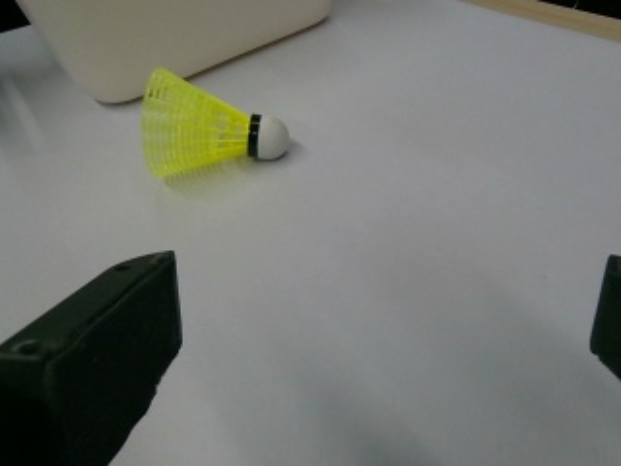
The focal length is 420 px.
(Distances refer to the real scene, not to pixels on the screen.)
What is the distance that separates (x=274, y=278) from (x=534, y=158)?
0.532ft

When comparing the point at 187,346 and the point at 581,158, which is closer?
the point at 187,346

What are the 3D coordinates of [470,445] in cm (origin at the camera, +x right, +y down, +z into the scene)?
(5.5, 7.3, 14.0)

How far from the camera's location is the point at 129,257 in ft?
0.762

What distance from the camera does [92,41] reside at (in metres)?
0.309

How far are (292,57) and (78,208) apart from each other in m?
0.216

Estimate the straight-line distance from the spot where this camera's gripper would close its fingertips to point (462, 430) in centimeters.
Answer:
7.9

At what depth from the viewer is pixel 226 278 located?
210 millimetres

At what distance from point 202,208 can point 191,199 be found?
0.042 feet

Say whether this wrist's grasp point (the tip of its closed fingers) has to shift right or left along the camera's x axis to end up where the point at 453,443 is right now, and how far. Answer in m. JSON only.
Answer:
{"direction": "right", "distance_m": 0.032}

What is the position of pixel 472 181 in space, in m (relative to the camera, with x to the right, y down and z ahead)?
(0.090, -0.029, 0.228)

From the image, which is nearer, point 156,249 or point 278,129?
point 156,249

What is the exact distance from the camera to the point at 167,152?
0.251m

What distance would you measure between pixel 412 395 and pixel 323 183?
0.133m

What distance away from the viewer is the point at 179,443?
16.0 cm

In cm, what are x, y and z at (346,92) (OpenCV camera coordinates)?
(2.8, -10.7, 31.9)

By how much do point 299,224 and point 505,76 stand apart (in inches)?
7.88

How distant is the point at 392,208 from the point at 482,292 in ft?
0.220

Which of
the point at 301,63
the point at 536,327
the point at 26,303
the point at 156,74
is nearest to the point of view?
the point at 536,327

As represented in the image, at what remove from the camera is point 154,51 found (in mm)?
335

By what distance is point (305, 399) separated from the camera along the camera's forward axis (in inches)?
6.38

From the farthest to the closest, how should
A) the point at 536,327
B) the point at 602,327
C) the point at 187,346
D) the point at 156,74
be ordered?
the point at 156,74
the point at 187,346
the point at 536,327
the point at 602,327

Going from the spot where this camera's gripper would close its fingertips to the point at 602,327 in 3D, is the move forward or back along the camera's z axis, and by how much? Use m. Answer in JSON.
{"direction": "back", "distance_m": 0.033}

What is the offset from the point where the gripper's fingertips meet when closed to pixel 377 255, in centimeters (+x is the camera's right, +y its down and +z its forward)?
(1.5, 0.4, 9.3)

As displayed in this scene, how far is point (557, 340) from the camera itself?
0.158 meters

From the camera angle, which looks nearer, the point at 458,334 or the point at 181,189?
the point at 458,334

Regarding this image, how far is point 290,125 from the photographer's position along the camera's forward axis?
297 mm
